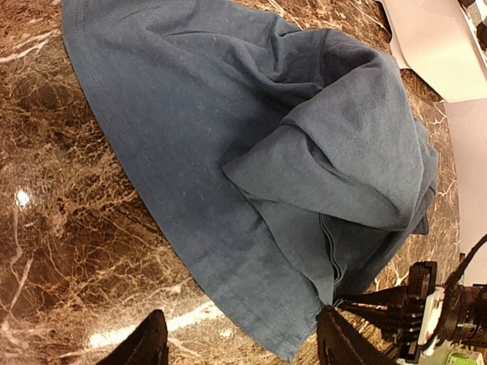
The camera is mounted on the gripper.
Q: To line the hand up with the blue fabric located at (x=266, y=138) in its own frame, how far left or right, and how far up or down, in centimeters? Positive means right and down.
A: [1.8, -4.1]
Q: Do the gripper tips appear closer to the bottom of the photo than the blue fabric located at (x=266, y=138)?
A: yes
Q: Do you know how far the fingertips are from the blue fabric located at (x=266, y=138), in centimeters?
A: 12.8
